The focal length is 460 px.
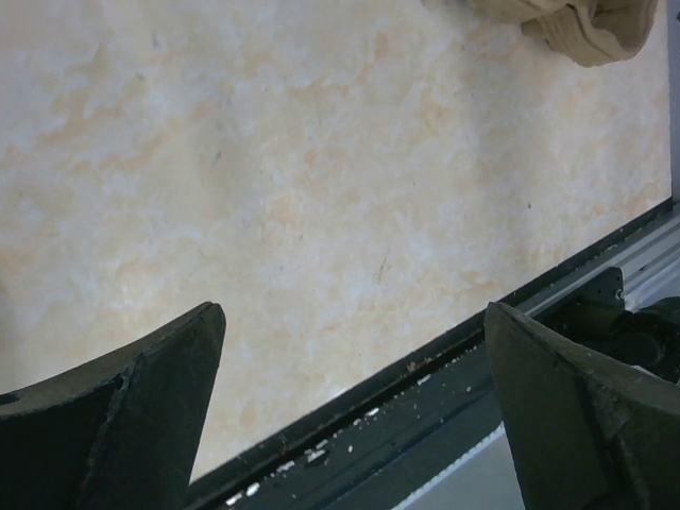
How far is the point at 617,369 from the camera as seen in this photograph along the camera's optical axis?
89 millimetres

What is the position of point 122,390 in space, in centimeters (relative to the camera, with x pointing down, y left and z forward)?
(2.5, 4.0, 8.6)

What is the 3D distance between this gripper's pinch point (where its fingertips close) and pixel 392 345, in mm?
298

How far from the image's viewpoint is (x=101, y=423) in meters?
0.079

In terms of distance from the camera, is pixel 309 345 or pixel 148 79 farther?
pixel 309 345

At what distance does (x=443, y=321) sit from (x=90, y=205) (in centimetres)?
32.7

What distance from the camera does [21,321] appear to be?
0.957 ft

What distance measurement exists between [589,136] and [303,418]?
0.443 m

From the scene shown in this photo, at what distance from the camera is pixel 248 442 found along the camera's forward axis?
382mm

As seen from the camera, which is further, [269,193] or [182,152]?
[269,193]

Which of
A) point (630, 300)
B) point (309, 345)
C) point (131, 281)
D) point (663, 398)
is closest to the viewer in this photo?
point (663, 398)

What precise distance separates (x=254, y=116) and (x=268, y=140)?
0.065 feet

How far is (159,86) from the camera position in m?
0.305

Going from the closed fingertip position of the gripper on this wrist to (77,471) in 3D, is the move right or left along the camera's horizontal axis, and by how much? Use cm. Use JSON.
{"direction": "left", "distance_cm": 4.5}

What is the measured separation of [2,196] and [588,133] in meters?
0.555

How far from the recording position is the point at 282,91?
0.345m

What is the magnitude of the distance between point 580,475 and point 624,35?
1.532 ft

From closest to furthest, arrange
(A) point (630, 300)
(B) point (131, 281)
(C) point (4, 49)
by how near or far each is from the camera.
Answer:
(C) point (4, 49), (B) point (131, 281), (A) point (630, 300)

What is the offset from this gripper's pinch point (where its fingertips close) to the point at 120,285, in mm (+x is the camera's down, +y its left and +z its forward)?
(1, 153, 166)

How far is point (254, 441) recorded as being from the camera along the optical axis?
0.385m

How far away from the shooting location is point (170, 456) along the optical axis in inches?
4.23

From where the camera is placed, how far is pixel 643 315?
45.0 cm

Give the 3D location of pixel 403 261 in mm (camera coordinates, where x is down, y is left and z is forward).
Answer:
(6, -59, 426)

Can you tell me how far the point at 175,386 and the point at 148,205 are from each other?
23.3 centimetres

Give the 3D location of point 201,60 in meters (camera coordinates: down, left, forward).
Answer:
(-0.133, 0.095, 0.314)

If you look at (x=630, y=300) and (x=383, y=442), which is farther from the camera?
(x=630, y=300)

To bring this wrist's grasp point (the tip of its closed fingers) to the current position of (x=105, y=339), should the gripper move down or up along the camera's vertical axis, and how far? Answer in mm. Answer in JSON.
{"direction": "down", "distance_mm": 38}
